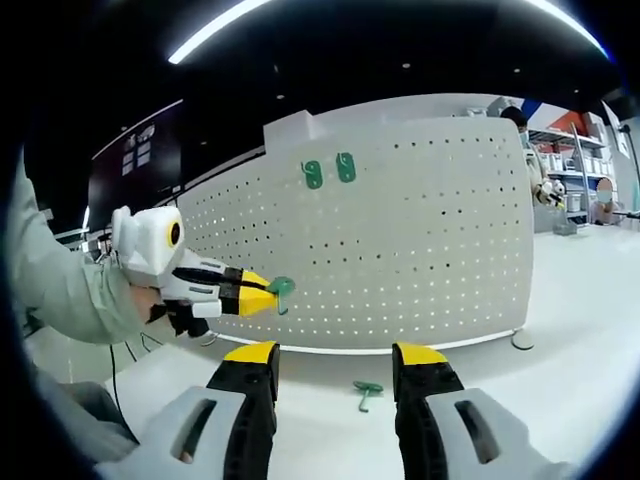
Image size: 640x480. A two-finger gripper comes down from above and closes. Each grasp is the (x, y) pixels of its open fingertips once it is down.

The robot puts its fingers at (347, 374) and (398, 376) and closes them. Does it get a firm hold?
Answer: No

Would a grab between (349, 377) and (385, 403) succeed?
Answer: Yes

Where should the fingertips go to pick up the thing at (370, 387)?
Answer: [[342, 388], [394, 392]]

